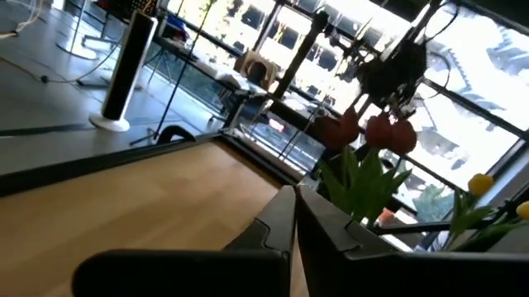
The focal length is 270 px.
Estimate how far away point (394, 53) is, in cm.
47.7
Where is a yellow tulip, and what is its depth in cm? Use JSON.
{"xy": [482, 181], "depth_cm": 55.9}
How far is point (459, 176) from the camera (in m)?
3.22
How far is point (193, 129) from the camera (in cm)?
302.7
